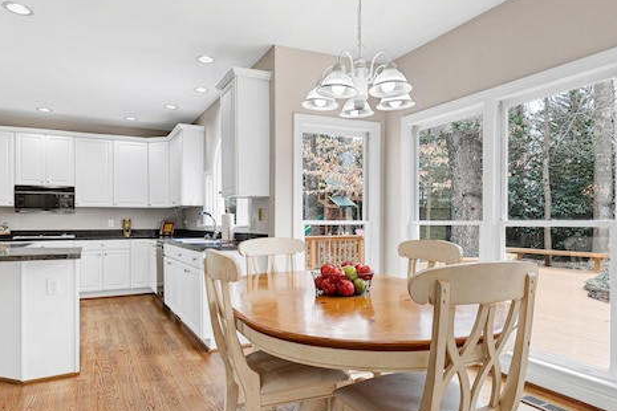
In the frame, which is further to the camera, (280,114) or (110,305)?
(110,305)

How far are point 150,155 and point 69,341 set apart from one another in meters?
4.07

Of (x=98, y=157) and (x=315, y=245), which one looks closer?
(x=315, y=245)

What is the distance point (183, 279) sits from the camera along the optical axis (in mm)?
4191

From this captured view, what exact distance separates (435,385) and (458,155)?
2.77 m

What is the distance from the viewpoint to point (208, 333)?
11.8ft

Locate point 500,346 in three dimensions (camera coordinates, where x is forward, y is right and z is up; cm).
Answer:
(138, 62, -46)

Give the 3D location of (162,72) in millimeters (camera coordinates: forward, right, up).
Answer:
(4424, -1541, 1398)

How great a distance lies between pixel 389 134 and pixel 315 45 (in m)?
1.12

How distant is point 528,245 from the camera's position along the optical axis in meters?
3.09

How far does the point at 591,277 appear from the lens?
2.73m

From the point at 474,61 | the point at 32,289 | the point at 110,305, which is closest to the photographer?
the point at 32,289

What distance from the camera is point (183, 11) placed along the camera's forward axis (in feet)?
10.5

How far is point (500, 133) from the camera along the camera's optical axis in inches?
130

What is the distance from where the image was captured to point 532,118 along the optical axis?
10.2 feet

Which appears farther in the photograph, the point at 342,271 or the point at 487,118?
the point at 487,118

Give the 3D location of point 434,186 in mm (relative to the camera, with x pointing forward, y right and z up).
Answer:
(3891, 1137, 169)

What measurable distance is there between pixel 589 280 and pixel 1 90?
6.13 meters

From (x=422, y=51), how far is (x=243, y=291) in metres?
2.92

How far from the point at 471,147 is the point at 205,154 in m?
3.76

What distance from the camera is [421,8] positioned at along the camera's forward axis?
3264mm

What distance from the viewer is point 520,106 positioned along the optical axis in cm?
320

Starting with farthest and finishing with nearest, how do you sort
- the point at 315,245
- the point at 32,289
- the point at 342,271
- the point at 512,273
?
the point at 315,245 → the point at 32,289 → the point at 342,271 → the point at 512,273
